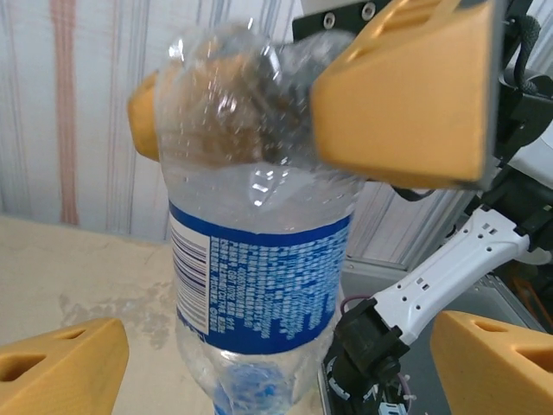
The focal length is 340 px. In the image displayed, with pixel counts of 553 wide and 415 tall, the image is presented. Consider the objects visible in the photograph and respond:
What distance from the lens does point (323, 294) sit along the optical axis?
98mm

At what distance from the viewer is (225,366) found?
104 mm

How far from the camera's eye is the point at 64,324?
1.514 ft

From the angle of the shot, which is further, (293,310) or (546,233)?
(546,233)

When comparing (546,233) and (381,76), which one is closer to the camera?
(381,76)

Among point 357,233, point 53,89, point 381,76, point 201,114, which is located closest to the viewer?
point 381,76

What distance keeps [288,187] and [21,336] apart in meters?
0.51

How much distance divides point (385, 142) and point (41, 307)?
56.1 centimetres

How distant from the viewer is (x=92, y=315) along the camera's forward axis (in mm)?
486

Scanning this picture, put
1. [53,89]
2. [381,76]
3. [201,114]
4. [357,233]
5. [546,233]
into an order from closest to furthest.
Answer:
[381,76], [201,114], [546,233], [53,89], [357,233]

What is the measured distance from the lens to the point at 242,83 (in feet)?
0.25

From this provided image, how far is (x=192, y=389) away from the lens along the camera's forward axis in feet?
1.44

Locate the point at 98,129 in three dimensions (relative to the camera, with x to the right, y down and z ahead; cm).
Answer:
(-31.0, -13.5, 59.2)

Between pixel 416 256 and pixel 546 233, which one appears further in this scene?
pixel 416 256

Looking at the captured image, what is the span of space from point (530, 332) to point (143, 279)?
0.57m

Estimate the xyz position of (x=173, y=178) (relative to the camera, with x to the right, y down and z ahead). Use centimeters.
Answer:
(-2.6, -0.7, 8.8)

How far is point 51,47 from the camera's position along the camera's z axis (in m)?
0.52

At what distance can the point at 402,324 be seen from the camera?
1.356 ft

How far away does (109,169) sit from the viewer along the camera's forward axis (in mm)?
632

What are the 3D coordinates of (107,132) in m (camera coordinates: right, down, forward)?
(-0.295, -0.129, 0.596)

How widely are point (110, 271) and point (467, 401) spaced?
0.58 meters

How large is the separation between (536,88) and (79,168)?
67.4cm

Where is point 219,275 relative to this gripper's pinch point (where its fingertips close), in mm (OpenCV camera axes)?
(-15, -16, -4)

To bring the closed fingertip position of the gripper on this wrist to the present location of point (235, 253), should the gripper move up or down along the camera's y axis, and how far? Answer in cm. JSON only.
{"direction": "up", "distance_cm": 2.2}

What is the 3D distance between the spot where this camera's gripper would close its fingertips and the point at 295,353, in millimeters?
15

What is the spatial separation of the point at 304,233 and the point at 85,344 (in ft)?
0.19

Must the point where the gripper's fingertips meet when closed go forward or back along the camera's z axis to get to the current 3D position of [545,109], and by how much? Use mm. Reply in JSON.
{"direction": "forward", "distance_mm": 120}
